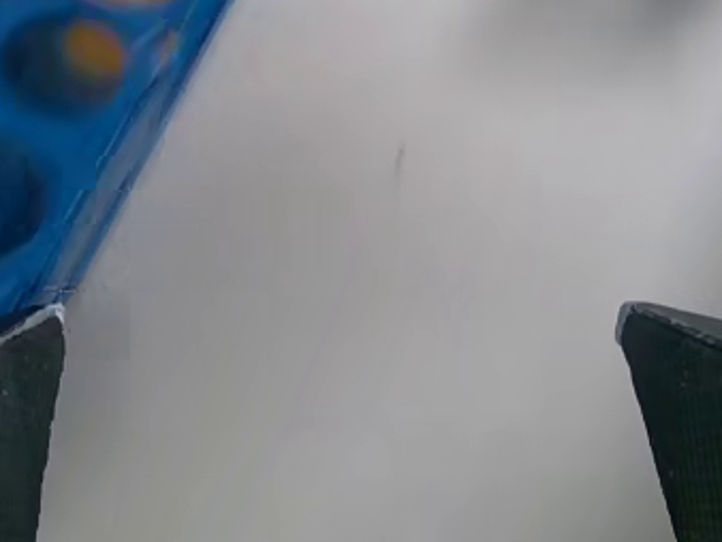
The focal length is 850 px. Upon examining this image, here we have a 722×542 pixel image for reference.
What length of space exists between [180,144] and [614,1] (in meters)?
0.161

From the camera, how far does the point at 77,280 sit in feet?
0.657

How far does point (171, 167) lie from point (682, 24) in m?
0.187

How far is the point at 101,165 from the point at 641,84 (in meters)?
0.186

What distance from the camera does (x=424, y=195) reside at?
24.1 centimetres

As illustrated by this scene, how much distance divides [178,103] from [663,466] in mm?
173

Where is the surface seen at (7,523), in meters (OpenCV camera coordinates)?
(-0.034, 0.024, 0.077)

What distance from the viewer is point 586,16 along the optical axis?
0.939 ft

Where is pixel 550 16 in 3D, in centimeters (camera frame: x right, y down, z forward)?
(6.2, -8.4, 28.2)

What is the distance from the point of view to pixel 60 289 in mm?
187

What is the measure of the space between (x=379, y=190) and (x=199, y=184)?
2.00 inches

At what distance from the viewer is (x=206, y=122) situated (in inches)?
9.07

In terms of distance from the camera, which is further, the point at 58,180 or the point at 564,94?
the point at 564,94

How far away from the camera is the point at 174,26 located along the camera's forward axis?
186 mm

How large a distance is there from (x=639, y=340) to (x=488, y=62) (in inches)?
7.09

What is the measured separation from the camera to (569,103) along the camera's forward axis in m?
0.268

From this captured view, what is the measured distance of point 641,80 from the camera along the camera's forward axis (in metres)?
0.281

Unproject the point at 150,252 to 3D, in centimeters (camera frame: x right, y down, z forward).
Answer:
(-5.4, -0.4, 21.0)

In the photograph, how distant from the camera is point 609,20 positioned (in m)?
0.288
